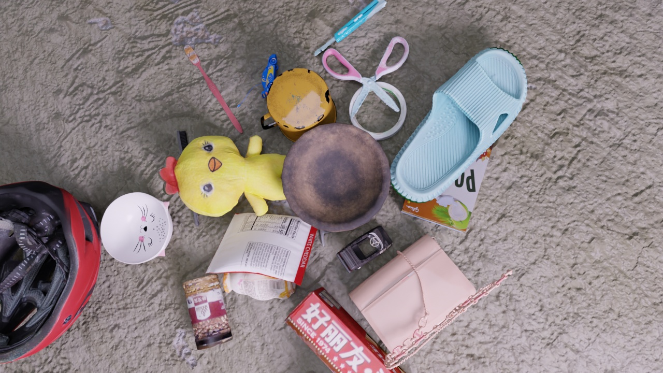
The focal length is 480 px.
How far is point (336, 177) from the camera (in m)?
0.692
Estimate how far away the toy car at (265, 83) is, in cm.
79.5
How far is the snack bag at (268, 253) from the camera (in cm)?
72.5
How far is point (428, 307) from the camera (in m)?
0.594
